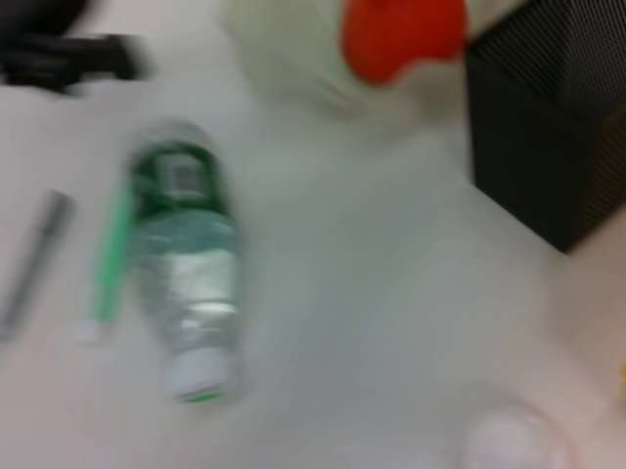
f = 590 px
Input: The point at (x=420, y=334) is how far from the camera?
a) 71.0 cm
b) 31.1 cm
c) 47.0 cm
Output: b
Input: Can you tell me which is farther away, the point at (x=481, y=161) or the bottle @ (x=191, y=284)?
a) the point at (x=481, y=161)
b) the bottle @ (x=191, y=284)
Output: b
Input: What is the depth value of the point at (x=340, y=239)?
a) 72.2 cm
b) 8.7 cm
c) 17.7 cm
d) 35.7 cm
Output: d
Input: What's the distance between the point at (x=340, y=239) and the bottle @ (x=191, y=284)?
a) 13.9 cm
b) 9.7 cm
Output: b
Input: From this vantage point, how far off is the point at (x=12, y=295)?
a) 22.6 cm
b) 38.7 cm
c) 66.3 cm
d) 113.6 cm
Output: b
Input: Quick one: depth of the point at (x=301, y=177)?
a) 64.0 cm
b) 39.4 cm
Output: b
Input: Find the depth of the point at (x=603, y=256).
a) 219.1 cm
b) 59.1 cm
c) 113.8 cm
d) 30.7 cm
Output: d
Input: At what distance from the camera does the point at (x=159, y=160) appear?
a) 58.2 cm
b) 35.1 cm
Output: b
